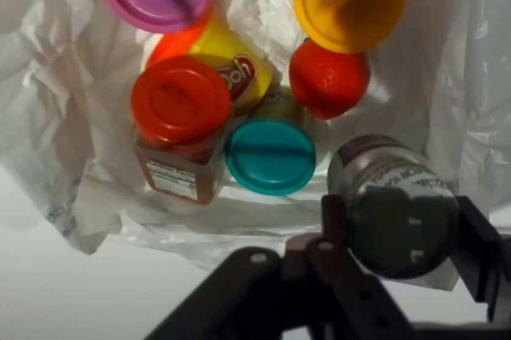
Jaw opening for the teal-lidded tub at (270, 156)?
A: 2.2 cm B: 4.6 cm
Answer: B
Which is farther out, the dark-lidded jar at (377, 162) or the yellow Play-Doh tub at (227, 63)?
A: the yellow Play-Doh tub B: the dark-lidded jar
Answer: A
